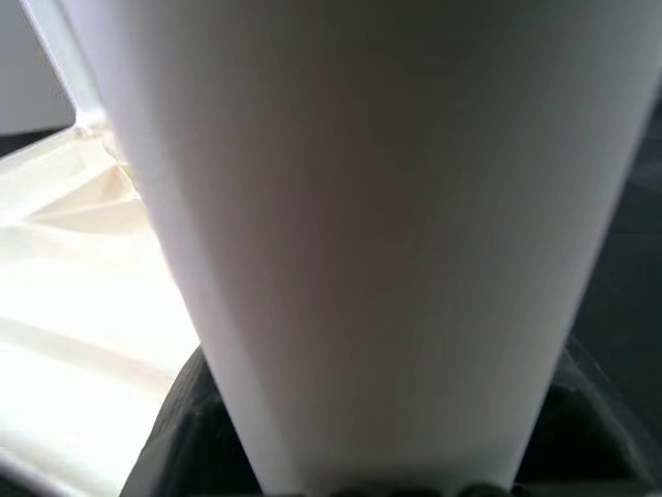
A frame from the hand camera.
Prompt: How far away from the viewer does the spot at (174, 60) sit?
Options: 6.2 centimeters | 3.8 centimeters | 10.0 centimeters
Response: 3.8 centimeters

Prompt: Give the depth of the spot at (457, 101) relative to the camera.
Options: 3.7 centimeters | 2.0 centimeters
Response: 3.7 centimeters

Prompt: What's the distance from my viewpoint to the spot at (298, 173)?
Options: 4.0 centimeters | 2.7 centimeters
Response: 4.0 centimeters

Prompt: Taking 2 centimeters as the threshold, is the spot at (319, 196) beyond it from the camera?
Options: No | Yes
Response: Yes

